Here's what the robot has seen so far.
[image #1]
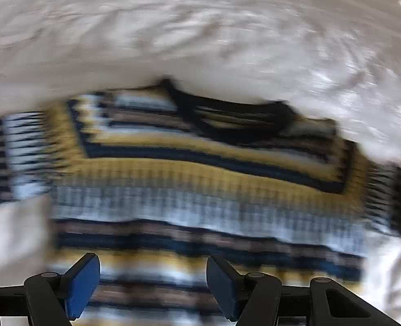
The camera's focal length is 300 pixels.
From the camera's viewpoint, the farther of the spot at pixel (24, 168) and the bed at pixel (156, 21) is the bed at pixel (156, 21).
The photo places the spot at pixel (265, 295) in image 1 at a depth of 87 mm.
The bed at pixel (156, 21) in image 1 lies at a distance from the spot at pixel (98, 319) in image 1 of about 535 mm.
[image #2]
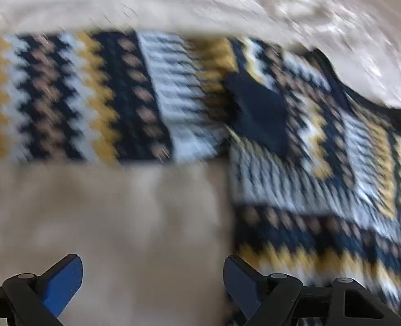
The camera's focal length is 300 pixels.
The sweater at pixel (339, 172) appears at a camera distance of 285 mm.
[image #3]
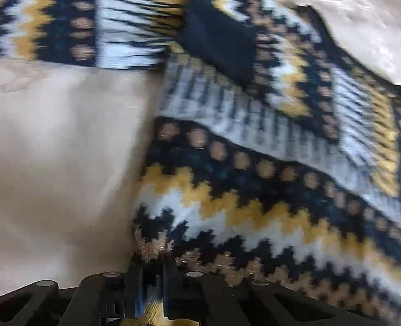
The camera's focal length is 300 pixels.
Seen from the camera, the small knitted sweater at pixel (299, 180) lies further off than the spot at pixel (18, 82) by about 34 mm.
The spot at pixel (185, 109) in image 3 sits 188 mm from the camera.
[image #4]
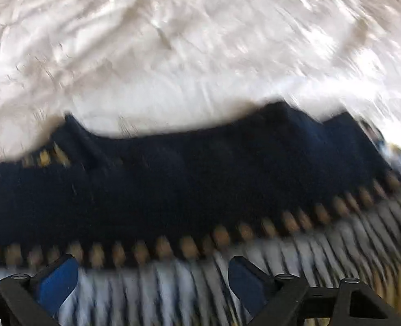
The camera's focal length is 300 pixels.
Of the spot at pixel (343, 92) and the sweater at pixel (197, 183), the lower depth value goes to the sweater at pixel (197, 183).
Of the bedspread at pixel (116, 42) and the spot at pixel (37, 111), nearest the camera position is the spot at pixel (37, 111).
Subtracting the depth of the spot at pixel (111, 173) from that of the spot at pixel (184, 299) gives -39 mm.
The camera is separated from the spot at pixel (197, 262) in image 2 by 198 mm.
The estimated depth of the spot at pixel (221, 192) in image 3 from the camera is 172 mm.
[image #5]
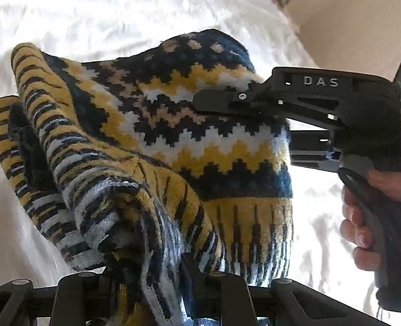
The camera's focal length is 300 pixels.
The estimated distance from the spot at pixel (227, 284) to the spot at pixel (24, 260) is 134 mm.
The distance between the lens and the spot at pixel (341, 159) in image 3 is 225 mm.
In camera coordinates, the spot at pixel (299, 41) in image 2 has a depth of 386 mm.
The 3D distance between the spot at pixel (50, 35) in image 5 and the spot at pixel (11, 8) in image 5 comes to 63 mm.
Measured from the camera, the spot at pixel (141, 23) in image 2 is 277 mm away.
